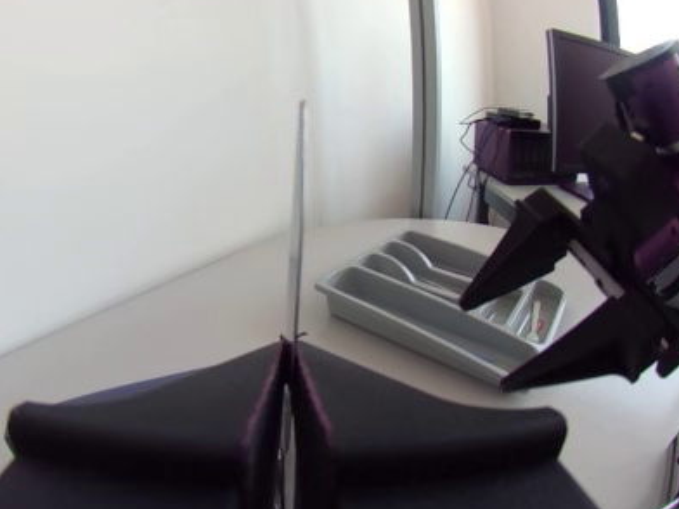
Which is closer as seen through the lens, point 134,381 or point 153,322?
point 134,381

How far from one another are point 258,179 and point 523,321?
627mm

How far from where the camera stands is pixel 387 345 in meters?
0.56

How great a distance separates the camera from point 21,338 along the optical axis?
513 millimetres

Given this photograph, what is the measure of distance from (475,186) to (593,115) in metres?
0.56

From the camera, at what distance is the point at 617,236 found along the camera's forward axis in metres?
0.18

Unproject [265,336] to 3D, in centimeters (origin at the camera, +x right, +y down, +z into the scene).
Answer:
(-11.0, 12.5, 58.0)

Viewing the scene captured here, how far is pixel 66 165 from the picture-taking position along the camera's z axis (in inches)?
20.66

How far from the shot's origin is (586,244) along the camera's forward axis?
0.20m

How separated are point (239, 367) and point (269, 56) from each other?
0.86 meters

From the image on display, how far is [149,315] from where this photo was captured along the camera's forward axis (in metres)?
0.62

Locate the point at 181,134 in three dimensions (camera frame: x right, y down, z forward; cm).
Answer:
(-30.0, -23.3, 68.5)

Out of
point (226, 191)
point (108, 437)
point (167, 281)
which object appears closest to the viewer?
point (108, 437)

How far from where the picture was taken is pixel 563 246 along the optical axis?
23.2cm

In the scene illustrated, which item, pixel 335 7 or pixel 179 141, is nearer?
pixel 179 141

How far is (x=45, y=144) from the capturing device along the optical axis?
486 mm

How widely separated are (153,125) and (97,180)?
0.15 metres

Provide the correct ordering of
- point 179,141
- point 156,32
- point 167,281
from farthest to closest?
point 167,281 > point 179,141 > point 156,32

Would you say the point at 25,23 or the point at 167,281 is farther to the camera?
the point at 167,281

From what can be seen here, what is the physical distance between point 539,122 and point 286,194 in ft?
3.19

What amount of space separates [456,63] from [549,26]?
72.8cm

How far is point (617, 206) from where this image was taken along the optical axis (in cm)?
17.2

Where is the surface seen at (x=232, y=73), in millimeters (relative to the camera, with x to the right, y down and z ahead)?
(-213, -378, 734)
